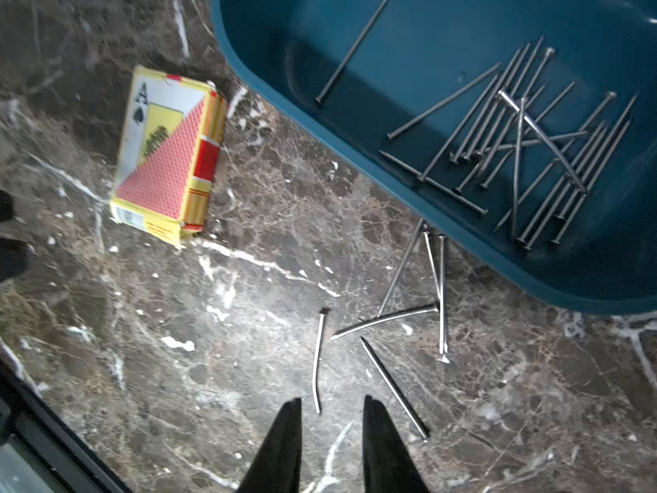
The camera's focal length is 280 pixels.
Now find how far the spot at (17, 194) is from the spot at (575, 474). [inches] Return JSON. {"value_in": 18.9}
Which of the spot at (215, 453) and the spot at (575, 474) is at the front, depth-wise? Return JSON. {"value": "spot at (575, 474)"}
How far is the spot at (642, 107) from the spot at (511, 307)? [inches] Return JSON. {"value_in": 4.8}
Give the depth of the spot at (17, 194) relative to the camera. [inches] Return JSON. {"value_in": 10.0}
